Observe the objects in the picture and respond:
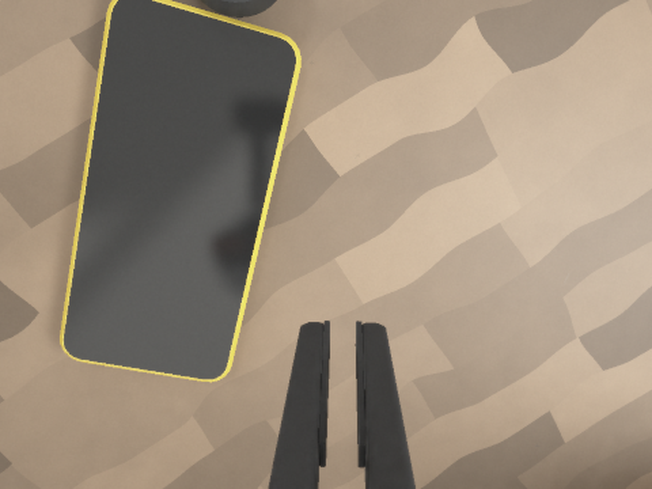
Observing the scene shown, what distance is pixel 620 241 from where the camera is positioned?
22.7 centimetres

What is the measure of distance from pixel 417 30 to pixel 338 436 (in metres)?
0.185

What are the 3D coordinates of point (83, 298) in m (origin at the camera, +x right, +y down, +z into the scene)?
(-0.097, 0.021, 0.194)

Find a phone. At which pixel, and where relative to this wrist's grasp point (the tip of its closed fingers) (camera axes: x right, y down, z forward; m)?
(175,188), offset (-0.062, -0.044, 0.066)

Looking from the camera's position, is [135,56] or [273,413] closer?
[135,56]

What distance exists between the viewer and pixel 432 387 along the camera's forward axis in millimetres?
234

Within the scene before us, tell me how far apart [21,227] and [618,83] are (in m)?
0.255

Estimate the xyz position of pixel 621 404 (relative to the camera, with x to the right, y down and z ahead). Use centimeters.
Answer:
(15.2, 8.2, 25.0)

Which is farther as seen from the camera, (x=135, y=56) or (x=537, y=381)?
(x=537, y=381)

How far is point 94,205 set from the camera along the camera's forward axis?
0.611 ft

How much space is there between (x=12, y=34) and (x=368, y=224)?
15.2cm

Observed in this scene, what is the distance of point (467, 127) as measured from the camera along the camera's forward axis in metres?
0.205

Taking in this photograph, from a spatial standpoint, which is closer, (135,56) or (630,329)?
(135,56)

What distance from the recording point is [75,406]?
214mm

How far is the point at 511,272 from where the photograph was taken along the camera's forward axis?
224 millimetres

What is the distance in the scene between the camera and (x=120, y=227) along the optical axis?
0.189 metres

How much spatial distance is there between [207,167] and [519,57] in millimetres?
135

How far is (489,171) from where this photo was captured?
21.1 cm
